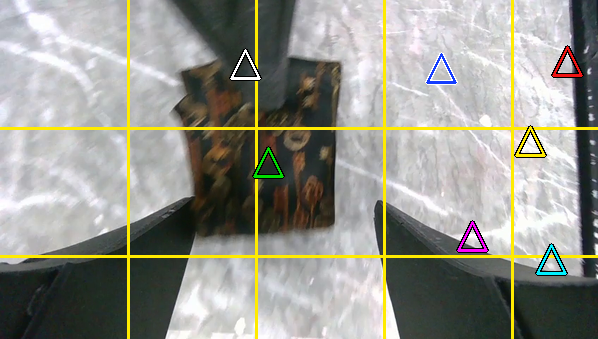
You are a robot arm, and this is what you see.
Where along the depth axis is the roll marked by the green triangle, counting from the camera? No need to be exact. Approximately 118 millimetres.
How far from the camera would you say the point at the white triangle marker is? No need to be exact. Approximately 114 millimetres.
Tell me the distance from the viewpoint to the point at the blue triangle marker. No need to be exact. Approximately 245 millimetres.
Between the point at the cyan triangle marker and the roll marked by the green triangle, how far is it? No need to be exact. Approximately 243 millimetres.
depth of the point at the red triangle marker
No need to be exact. Approximately 248 millimetres.
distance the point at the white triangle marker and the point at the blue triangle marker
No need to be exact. Approximately 193 millimetres.
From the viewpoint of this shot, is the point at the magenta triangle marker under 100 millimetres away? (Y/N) N.
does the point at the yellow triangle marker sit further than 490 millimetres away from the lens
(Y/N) N.
